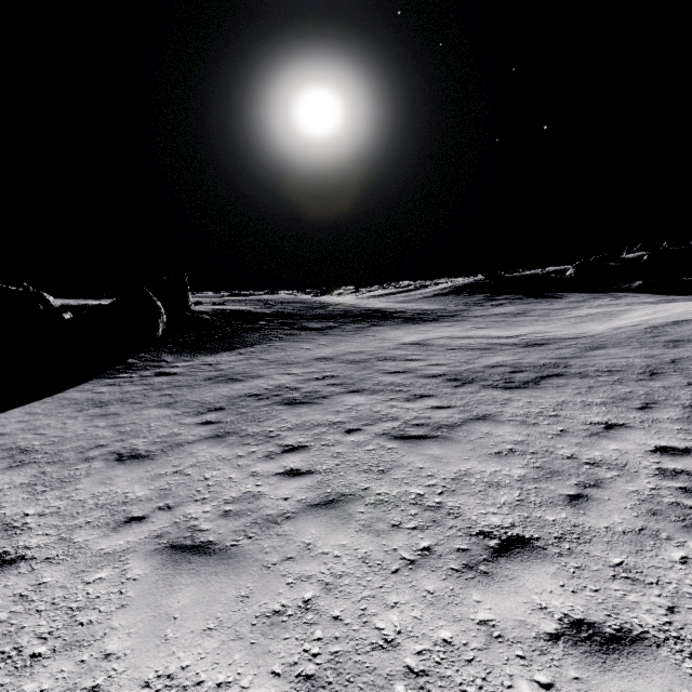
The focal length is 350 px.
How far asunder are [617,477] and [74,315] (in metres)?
28.7

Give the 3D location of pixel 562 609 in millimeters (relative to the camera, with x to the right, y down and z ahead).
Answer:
(1760, 2137, 2809)

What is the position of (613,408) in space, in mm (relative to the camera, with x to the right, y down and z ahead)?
(5496, 1277, 7105)

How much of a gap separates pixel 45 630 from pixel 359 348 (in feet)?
47.8

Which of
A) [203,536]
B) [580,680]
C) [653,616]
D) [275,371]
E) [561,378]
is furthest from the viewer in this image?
[275,371]

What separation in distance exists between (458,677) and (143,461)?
6.59 m

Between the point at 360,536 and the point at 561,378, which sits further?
the point at 561,378

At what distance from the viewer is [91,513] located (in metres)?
5.08

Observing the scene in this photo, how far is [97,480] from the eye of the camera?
618cm

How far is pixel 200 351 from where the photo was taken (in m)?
18.8

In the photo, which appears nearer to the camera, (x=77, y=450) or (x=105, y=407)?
(x=77, y=450)

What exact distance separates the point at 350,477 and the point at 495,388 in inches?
228

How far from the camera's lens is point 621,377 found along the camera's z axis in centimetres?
896

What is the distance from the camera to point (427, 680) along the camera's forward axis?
7.77 feet

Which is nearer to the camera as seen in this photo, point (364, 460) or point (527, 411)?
point (364, 460)

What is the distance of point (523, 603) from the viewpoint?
2.89 meters

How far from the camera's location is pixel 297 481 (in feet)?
17.7

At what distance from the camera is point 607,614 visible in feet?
8.94

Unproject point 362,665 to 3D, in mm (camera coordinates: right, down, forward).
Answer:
(122, 2319, 2512)

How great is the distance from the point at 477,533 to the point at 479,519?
262 millimetres

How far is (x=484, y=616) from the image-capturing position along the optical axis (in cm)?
281

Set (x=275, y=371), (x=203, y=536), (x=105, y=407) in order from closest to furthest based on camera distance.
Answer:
(x=203, y=536) < (x=105, y=407) < (x=275, y=371)

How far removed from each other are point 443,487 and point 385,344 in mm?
13011
